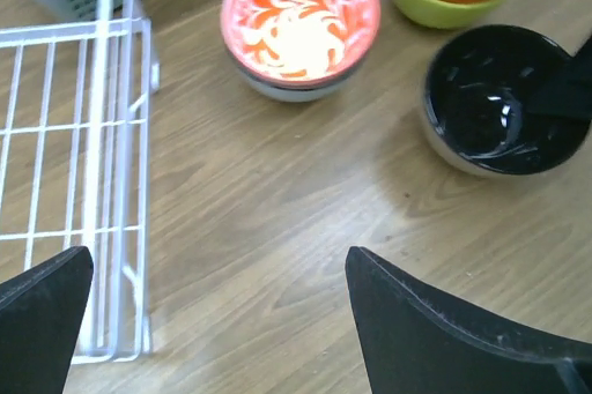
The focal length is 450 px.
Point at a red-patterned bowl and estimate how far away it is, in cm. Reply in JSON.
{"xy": [301, 10], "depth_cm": 37.8}
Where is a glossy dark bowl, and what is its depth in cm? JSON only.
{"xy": [489, 69], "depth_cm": 34.8}
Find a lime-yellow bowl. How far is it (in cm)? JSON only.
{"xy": [424, 10], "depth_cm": 37.0}
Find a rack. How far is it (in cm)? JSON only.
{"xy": [14, 161], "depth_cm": 38.4}
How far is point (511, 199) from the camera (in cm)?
35.7
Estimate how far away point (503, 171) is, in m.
0.301
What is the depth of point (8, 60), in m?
0.421
